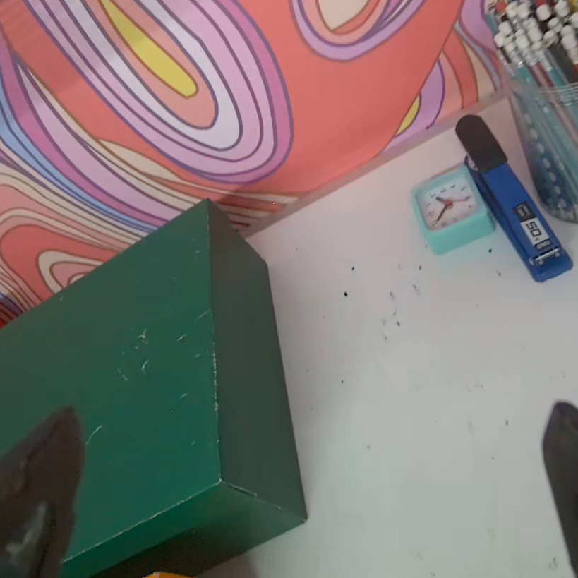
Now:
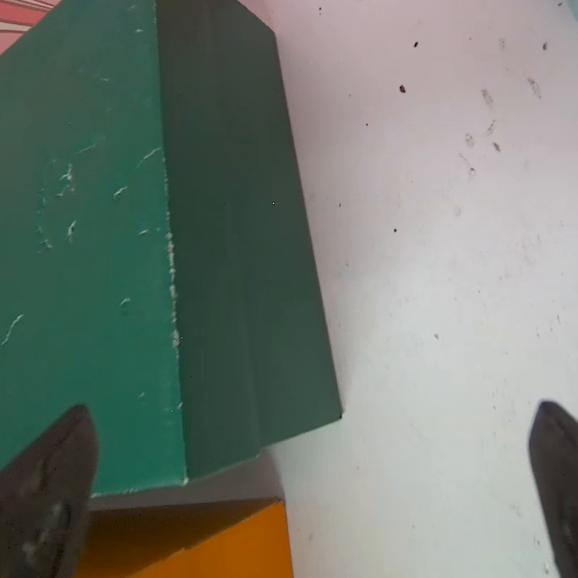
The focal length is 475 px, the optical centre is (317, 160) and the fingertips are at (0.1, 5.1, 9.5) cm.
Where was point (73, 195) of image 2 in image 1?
[146, 346]
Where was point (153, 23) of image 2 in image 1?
[207, 248]
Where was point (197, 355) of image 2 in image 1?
[230, 417]
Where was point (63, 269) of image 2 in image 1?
[136, 389]
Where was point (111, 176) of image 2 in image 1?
[175, 330]
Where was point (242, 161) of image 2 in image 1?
[249, 330]
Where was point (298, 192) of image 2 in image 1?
[280, 363]
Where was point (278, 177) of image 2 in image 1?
[268, 348]
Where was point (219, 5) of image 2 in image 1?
[238, 244]
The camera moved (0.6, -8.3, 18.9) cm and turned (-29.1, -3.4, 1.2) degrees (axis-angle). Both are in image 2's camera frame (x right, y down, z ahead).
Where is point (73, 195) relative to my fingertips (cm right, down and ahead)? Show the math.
Match in image 1: (146, 346)
Lens distortion: small
With the camera's turn undone = (146, 346) rotated by (29.1, 3.4, -1.2) degrees = (188, 98)
Parallax in x = 188 - 73 = 115 px
Pixels from centre = 188 - 317 = -129 px
Depth = (focal length * move right - pixels from centre * move ahead) / parallax = (475 * 0.6 - (-129) * 18.9) / 115 = (285 - (-2438.1)) / 115 = 2723.1 / 115 = 23.7 cm
Right of the camera = (x - centre x) * depth / focal length = (73 - 317) * 23.7 / 475 = -12.2 cm
Down from the camera = (y - centre y) * depth / focal length = (195 - 160) * 23.7 / 475 = 1.7 cm
From the fingertips = (right, down, depth) - fingertips = (-12.2, 1.7, 23.7) - (0.1, 5.1, 9.5) = (-12.3, -3.4, 14.2) cm
Is that point where the fingertips would close? no
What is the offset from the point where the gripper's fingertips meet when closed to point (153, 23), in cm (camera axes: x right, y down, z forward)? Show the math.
Match in image 1: (207, 248)
Lens distortion: small
With the camera's turn undone = (207, 248) rotated by (29.1, 3.4, -1.2) degrees = (233, 3)
Parallax in x = 233 - 153 = 80 px
Pixels from centre = 233 - 317 = -84 px
Depth = (focal length * move right - pixels from centre * move ahead) / parallax = (475 * 0.6 - (-84) * 18.9) / 80 = (285 - (-1587.6)) / 80 = 1872.6 / 80 = 23.4 cm
Right of the camera ≈ -8.1 cm
Down from the camera ≈ -6.3 cm
From the fingertips = (right, down, depth) - fingertips = (-8.1, -6.3, 23.4) - (0.1, 5.1, 9.5) = (-8.2, -11.4, 13.9) cm
Is that point where the fingertips would close? no
